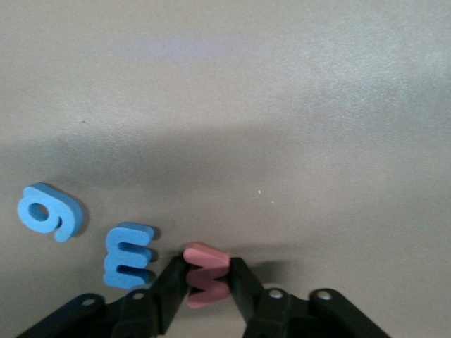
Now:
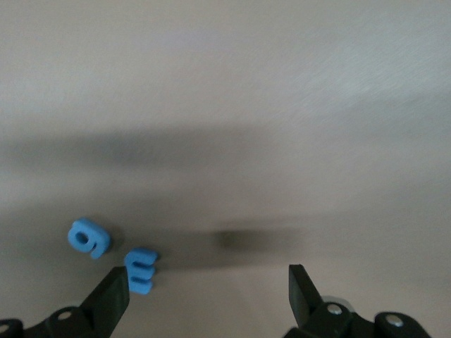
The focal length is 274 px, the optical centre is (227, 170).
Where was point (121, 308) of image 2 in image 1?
on the gripper
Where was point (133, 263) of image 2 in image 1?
[119, 245]
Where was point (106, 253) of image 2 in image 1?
[77, 234]
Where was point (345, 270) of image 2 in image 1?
[436, 234]
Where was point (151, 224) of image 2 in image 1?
[143, 185]
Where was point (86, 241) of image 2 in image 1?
[46, 216]
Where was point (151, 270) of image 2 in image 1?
[147, 255]
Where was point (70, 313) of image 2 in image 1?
on the gripper
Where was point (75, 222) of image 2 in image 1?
[26, 189]
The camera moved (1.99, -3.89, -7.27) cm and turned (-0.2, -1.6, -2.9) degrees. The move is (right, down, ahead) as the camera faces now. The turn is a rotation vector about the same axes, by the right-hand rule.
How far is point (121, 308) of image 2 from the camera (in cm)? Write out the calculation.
In image 1: it moves with the camera, so can't triangulate
Depth by eye ~ 13.9 cm
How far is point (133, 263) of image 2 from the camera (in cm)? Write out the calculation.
In image 1: (119, 245)
Lens distortion: small
Corrected for the turn = (119, 245) rotated by (0.2, 1.6, 2.9) degrees = (124, 238)
Disparity in y = 238 - 263 = -25 px
Pixels from centre = 238 - 170 = 68 px
Depth = (focal length * move down - pixels from centre * move ahead) / disparity = (274 * (-3.89) - 68 * (-7.27)) / (-25) = (-1065.86 - (-494.36)) / (-25) = -571.5 / (-25) = 22.9 cm
